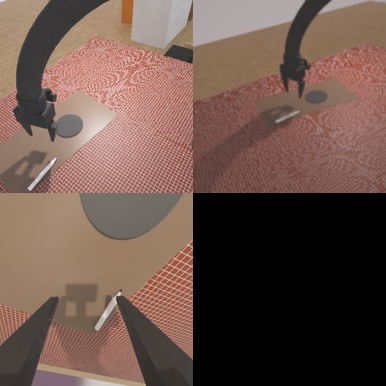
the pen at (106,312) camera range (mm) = 190
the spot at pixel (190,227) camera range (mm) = 121
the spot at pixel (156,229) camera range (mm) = 121
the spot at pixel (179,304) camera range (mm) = 193
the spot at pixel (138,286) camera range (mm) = 167
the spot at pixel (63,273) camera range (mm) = 152
